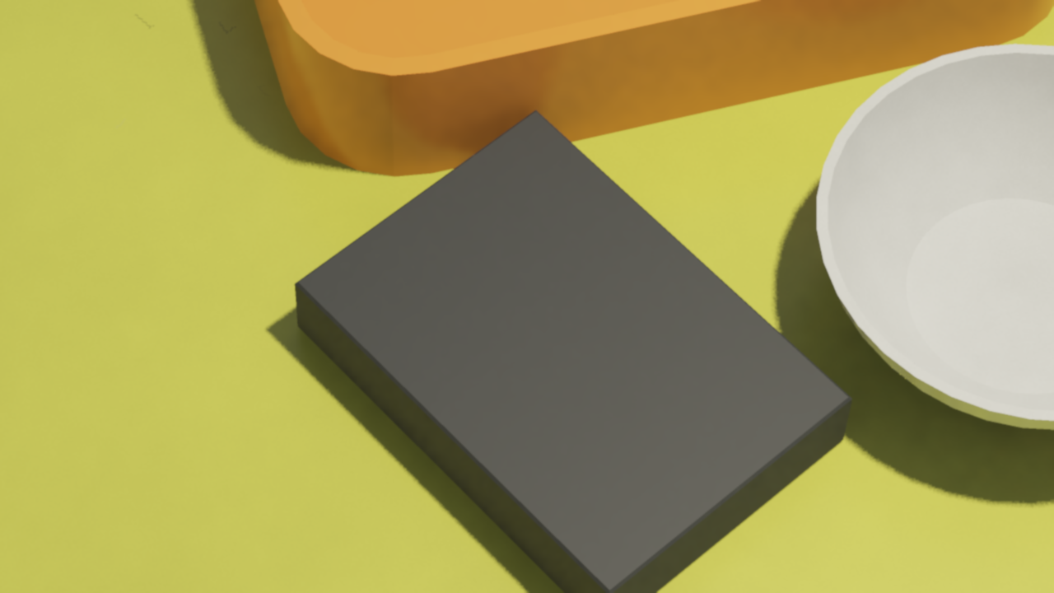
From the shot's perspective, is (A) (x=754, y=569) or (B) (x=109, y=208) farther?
(B) (x=109, y=208)

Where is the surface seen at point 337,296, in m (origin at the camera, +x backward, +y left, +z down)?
(-0.835, 0.052, 0.000)

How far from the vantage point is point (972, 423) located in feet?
2.77

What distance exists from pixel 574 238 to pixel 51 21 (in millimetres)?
180

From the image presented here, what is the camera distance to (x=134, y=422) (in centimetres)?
83.9

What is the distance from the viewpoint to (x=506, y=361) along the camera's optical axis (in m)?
0.82

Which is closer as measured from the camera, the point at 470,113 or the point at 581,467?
the point at 581,467

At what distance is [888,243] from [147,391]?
8.32 inches

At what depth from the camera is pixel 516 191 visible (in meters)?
0.85

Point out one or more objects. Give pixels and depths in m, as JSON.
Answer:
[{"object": "box", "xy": [571, 364], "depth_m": 0.825}]

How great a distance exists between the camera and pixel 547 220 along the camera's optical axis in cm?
85.0

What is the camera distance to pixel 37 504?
0.82m

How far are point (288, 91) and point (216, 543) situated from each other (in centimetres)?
14.3

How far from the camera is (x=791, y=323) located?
2.826 ft

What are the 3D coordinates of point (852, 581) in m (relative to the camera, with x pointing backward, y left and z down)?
(-0.818, -0.087, 0.076)

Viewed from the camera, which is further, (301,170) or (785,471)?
(301,170)

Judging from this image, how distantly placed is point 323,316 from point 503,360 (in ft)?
0.17

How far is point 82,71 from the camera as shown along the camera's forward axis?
2.961 ft
